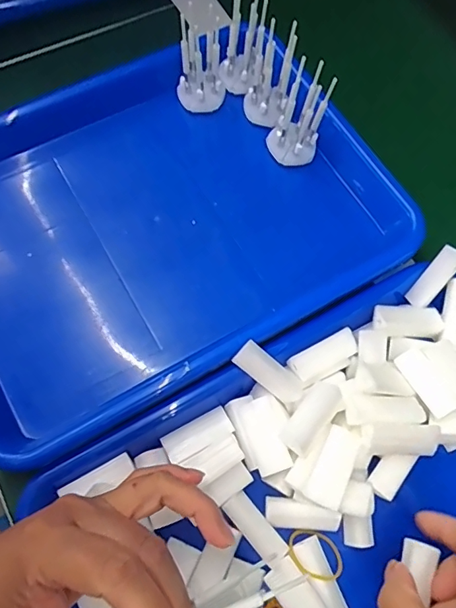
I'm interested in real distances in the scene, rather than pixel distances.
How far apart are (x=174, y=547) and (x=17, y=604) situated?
0.115 m

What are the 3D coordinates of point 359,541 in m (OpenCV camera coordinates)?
(0.080, 0.145, 0.282)

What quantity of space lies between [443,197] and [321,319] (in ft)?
0.691

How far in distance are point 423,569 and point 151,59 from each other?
0.398 meters

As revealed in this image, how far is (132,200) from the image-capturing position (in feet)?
1.218

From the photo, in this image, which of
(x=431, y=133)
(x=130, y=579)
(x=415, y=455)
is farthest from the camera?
(x=431, y=133)

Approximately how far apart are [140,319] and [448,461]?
0.241 m

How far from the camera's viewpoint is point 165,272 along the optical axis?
0.351 m

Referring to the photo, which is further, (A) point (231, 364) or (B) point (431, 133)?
(B) point (431, 133)

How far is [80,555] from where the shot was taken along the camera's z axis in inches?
7.01

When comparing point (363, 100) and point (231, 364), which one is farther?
point (363, 100)

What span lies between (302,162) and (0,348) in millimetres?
265

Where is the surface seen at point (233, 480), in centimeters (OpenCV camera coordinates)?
(0.3, 10.9, 28.5)

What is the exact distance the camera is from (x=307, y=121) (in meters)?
0.356

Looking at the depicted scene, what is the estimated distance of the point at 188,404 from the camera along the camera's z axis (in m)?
0.297

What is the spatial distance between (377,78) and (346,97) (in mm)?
28

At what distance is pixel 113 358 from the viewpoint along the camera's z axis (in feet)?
1.045

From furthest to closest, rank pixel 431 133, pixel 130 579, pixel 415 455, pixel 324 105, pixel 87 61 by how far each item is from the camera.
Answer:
1. pixel 87 61
2. pixel 431 133
3. pixel 324 105
4. pixel 415 455
5. pixel 130 579

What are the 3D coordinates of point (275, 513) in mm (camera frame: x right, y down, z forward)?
(29, 130, 288)

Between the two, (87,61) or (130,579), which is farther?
(87,61)

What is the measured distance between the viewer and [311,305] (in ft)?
1.042

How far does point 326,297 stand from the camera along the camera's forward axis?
31.9 cm

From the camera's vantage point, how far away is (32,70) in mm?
446
